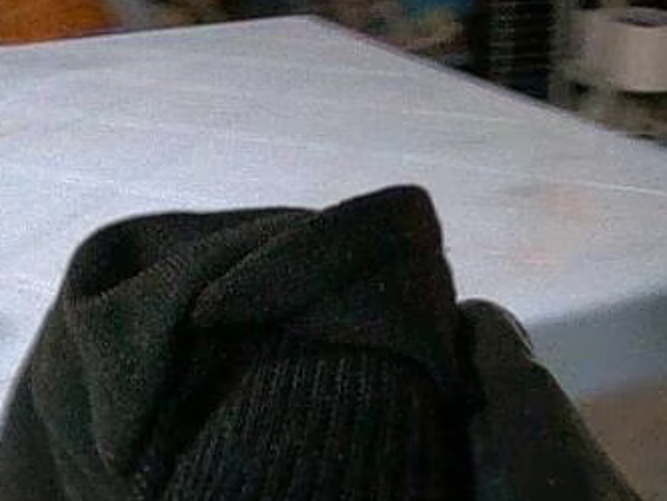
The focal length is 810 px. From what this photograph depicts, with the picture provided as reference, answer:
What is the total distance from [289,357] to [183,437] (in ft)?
0.04

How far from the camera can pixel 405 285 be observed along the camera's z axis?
0.08 m

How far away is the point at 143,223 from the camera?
0.335ft

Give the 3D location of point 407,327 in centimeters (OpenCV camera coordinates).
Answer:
(0.7, 0.7, 7.6)

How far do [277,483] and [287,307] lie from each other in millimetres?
19

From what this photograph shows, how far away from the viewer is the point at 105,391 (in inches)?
2.96

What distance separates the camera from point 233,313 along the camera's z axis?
0.07m

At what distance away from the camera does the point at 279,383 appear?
6.9cm

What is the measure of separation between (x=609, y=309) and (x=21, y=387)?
0.813 ft

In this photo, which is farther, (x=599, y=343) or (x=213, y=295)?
(x=599, y=343)

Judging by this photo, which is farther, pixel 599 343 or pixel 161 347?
pixel 599 343

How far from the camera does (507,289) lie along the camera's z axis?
0.31 meters

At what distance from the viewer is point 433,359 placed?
0.244 feet

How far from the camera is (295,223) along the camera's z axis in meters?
0.08

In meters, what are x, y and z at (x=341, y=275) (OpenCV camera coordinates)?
(0.001, 0.002, 0.078)

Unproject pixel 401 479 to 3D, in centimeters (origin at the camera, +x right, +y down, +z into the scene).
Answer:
(0.5, 1.8, 6.4)

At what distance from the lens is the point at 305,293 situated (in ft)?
0.25

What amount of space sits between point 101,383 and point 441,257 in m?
0.04

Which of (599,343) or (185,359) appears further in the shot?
(599,343)

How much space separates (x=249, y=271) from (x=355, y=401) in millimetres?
17
